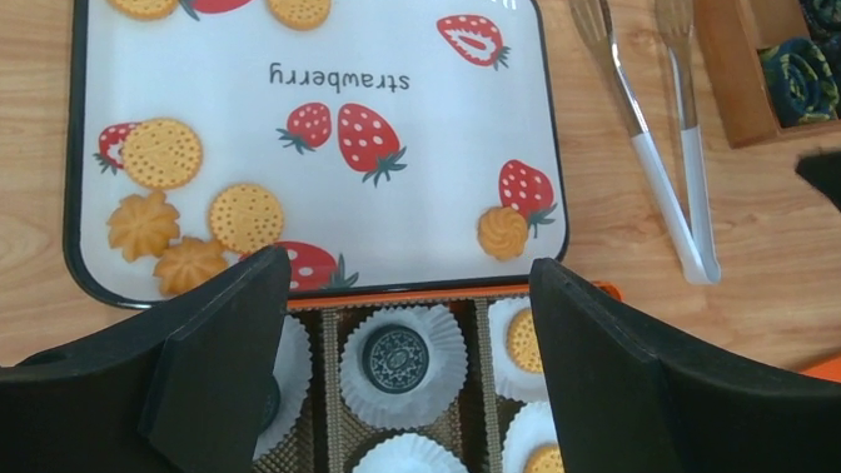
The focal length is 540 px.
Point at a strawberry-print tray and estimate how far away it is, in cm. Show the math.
Position in the image: (373, 113)
Opposite edges: (70, 113), (552, 113)
Apparent span = 552 - 70 = 482 px
Real span: about 35.9 cm
Distance = focal length * real span / apparent span = 540 * 35.9 / 482 = 40.2 cm
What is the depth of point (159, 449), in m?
0.08
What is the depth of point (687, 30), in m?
0.52
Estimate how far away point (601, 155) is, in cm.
48.1
